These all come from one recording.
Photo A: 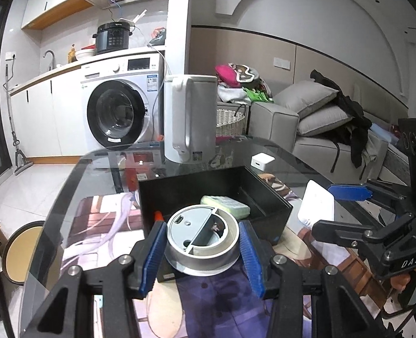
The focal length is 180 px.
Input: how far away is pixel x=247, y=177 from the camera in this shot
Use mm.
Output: 288 millimetres.
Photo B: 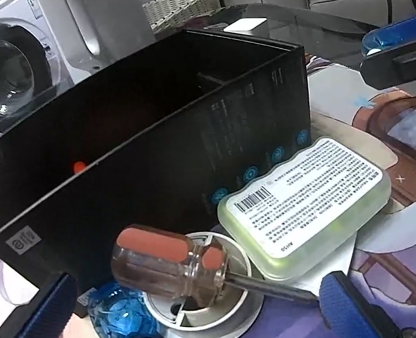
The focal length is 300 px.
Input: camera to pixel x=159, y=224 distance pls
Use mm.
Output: 139 millimetres.
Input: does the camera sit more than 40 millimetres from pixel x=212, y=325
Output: Yep.
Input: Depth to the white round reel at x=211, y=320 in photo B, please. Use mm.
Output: 110 millimetres.
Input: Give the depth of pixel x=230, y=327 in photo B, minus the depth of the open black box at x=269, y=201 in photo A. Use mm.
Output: -133 millimetres.
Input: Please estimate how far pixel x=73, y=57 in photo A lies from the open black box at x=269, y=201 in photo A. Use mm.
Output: 1720 millimetres.
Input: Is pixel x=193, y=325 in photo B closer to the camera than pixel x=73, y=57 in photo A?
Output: Yep.
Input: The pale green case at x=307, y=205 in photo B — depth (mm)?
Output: 126 millimetres.
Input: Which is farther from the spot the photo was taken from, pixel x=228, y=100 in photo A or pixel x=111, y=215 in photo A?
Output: Pixel x=228, y=100 in photo A.
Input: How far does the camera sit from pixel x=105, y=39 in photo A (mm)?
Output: 881 millimetres.
